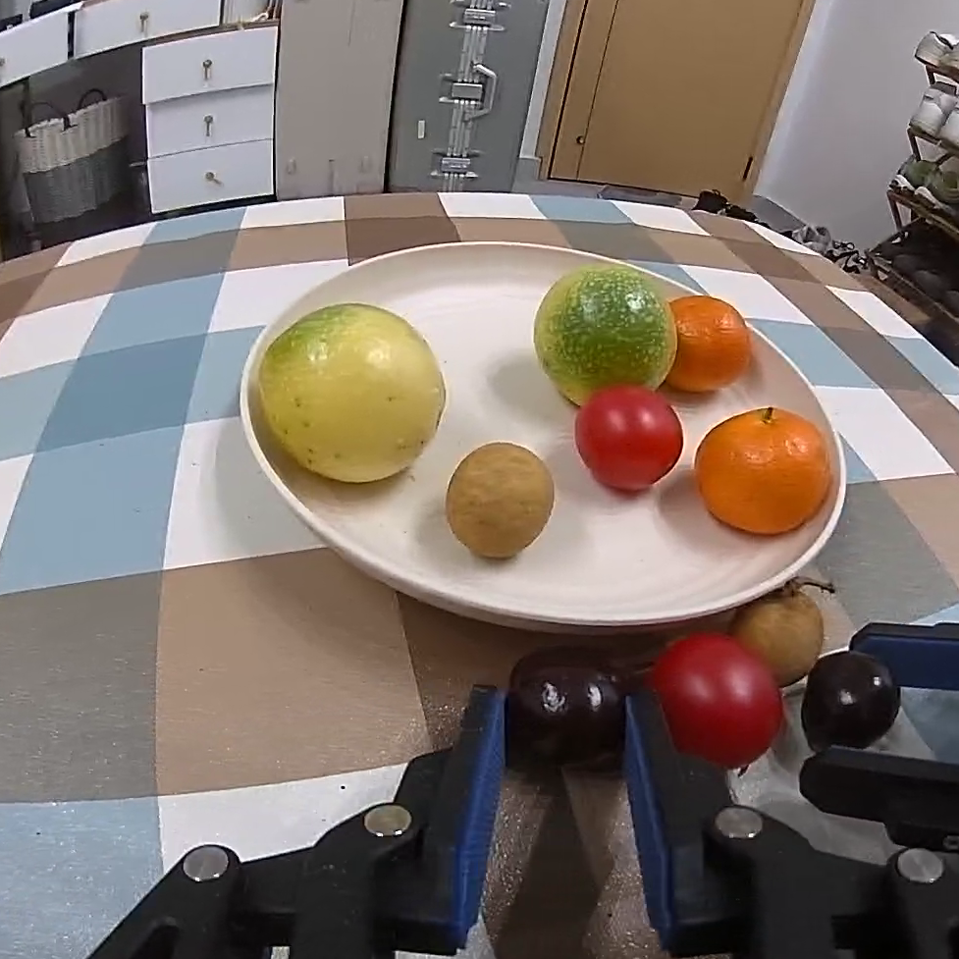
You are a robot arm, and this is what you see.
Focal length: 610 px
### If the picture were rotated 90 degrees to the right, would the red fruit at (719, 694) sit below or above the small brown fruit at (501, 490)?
below

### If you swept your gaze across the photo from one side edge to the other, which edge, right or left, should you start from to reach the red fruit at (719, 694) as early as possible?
right

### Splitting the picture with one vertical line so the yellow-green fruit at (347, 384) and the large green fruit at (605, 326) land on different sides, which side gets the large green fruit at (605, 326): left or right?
right

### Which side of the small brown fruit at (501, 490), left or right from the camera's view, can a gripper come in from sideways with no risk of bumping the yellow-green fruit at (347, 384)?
right

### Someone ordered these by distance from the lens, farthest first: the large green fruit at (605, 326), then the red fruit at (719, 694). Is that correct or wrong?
correct

